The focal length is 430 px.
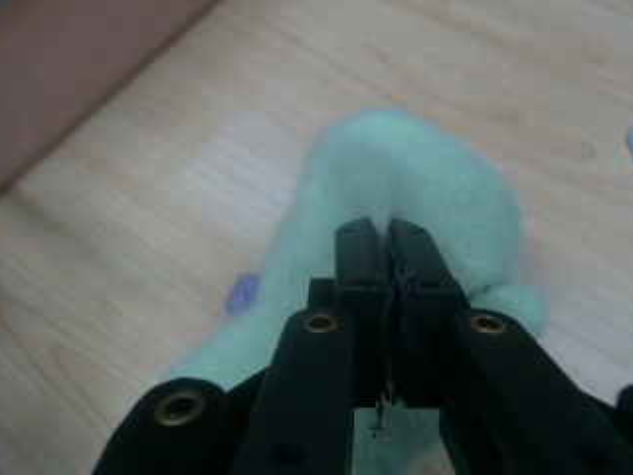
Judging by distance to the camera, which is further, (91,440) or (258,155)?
(258,155)

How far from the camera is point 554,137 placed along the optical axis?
22.0 centimetres

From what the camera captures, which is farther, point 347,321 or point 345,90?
point 345,90

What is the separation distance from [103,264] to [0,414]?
0.233 feet

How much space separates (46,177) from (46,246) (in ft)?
0.13

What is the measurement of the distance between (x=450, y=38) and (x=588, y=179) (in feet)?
0.38

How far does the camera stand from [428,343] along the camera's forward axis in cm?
7.7

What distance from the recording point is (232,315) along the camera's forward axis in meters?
0.19

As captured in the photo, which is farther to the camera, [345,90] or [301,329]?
[345,90]

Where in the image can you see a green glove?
[412, 187]

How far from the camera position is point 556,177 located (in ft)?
0.69

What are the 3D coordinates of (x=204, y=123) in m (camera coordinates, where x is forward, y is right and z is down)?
(0.236, -0.060, -0.062)

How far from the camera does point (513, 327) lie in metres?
0.07

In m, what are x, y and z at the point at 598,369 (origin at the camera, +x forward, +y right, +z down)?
(0.172, 0.117, 0.055)

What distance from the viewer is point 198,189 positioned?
21.9cm

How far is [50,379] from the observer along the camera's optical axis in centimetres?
18.5

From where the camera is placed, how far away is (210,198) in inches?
8.52

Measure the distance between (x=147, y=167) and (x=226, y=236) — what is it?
0.06 metres
